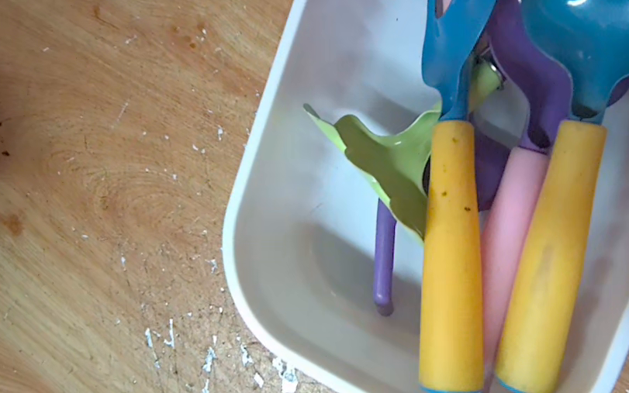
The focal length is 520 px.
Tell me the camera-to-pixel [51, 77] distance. roughly 36.6 centimeters
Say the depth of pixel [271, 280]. roughly 24.6 centimeters
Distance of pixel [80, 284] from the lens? roughly 34.6 centimeters
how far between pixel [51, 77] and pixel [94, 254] roughly 11.4 centimeters
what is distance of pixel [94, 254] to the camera roughly 34.3 centimeters
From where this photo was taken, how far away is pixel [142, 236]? roughly 33.0 centimeters
